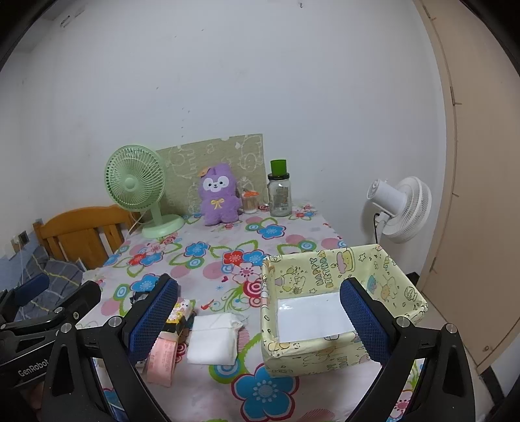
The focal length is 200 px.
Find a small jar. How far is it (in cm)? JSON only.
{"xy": [279, 186], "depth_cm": 65.3}
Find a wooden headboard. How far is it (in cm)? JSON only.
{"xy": [94, 220], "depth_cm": 73.9}
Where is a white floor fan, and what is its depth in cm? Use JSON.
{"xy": [405, 205], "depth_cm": 63.7}
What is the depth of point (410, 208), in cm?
60.0
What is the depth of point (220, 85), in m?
0.618
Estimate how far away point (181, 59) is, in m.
0.549
